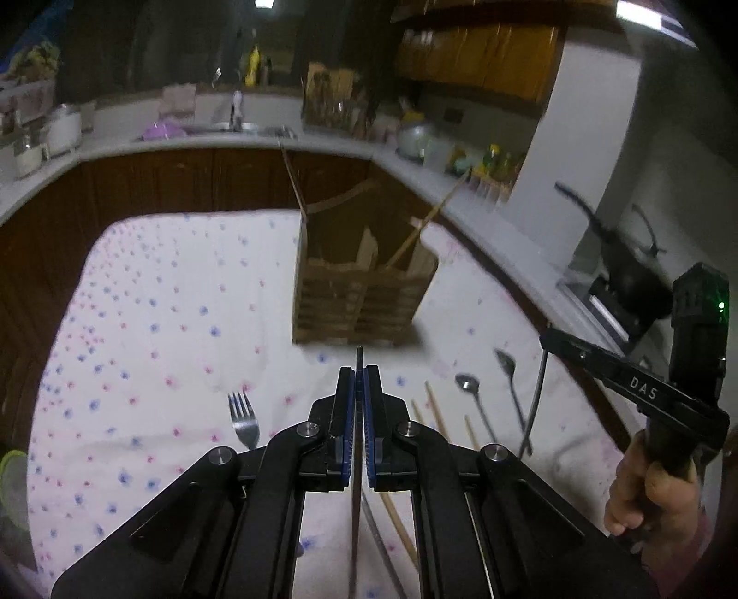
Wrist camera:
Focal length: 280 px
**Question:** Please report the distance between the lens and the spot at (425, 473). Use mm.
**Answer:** The spot at (425, 473) appears at a camera distance of 61 mm.

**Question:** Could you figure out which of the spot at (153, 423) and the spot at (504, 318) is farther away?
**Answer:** Out of the spot at (153, 423) and the spot at (504, 318), the one further from the camera is the spot at (504, 318).

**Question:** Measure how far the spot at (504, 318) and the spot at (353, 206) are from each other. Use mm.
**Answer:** The segment joining the spot at (504, 318) and the spot at (353, 206) has a length of 366 mm.

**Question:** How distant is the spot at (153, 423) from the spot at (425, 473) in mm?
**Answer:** The actual distance between the spot at (425, 473) and the spot at (153, 423) is close to 268 mm.

